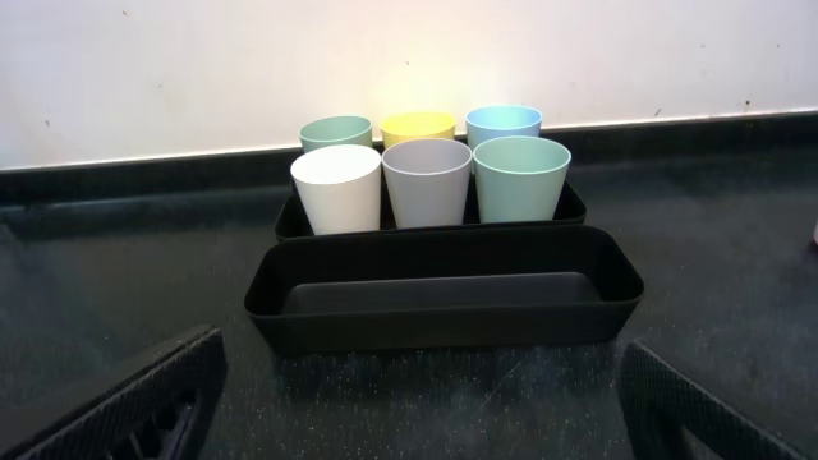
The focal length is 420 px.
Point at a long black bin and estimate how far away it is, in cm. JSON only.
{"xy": [435, 321], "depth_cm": 26.5}
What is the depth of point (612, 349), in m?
0.271
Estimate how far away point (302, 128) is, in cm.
43.0
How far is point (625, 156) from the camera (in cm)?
47.3
